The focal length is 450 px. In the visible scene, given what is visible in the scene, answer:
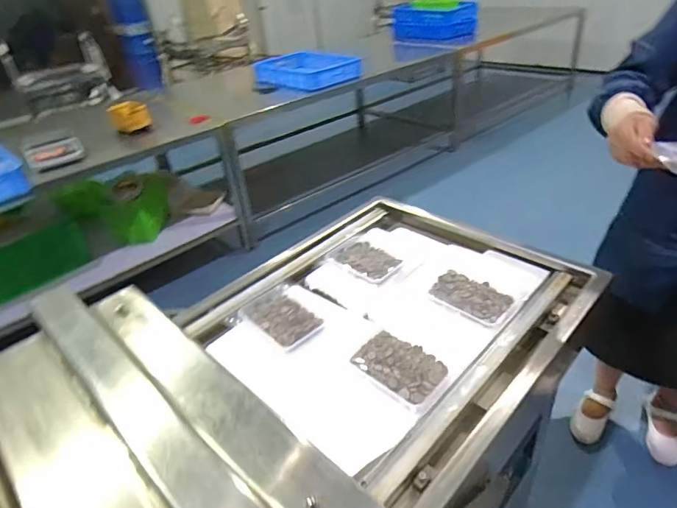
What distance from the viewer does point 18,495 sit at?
19.98 inches

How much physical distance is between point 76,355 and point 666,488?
160.6 centimetres

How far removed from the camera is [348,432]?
632 mm

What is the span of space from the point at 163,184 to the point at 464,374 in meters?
2.179

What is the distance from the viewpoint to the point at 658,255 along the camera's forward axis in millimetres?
1055

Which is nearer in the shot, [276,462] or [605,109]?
[276,462]

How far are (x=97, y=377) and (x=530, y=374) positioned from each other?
60.0 centimetres

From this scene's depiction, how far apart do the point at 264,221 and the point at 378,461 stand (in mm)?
2161

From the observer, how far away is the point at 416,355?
74.1 centimetres

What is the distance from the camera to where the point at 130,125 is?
2.124 m

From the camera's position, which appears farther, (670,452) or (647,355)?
(670,452)

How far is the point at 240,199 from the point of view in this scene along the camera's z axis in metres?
2.404

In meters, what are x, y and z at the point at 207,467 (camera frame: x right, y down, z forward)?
(-0.128, 0.209, 0.441)

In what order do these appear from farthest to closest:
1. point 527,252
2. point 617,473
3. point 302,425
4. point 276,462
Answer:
1. point 617,473
2. point 527,252
3. point 302,425
4. point 276,462

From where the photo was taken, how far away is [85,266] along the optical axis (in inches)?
89.91

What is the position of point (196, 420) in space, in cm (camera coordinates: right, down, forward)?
(-17.2, 20.2, 54.6)

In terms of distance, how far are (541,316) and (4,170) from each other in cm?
190.4

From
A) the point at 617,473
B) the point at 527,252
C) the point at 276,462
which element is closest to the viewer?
the point at 276,462

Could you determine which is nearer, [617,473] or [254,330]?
[254,330]

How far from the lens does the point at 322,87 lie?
2.489 meters

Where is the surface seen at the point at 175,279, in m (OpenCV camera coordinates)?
(-0.892, 0.139, 2.471)

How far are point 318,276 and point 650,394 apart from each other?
3.969 ft

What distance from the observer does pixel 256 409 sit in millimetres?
558
